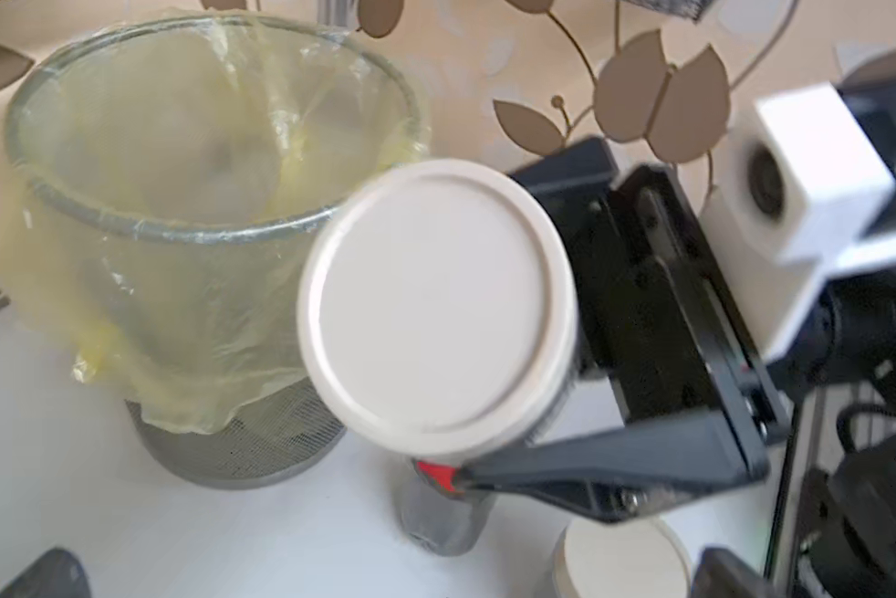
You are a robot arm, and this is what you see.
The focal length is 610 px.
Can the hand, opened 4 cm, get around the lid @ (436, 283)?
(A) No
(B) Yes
A
